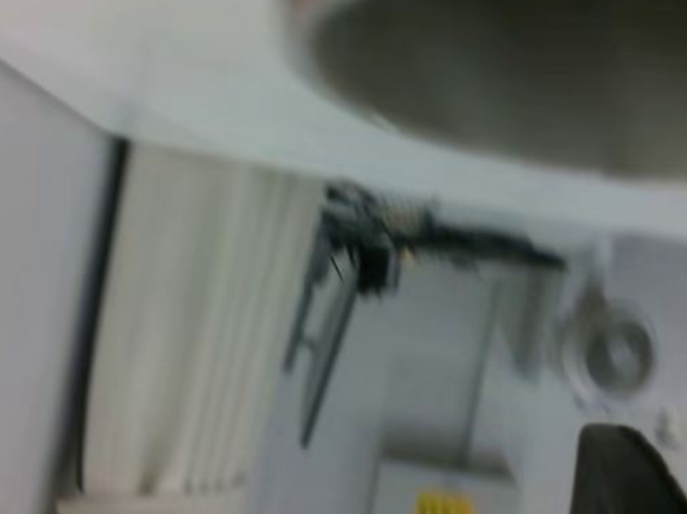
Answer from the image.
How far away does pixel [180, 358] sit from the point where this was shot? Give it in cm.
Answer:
It's about 70.9 centimeters away.
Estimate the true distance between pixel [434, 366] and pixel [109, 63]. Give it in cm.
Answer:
Roughly 261.9 centimeters in a straight line.
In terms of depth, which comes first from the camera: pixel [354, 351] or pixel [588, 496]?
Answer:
Pixel [588, 496] is the nearer one.
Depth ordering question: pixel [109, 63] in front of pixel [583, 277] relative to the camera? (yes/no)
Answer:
yes
